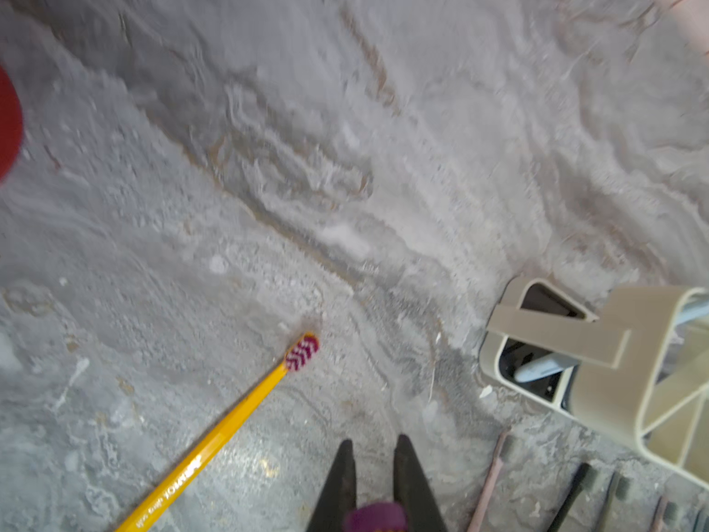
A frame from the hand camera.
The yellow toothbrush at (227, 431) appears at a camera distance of 19.0 centimetres.
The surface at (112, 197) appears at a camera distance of 18.0 centimetres.
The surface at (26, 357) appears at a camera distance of 17.3 centimetres.
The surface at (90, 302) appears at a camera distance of 17.9 centimetres.
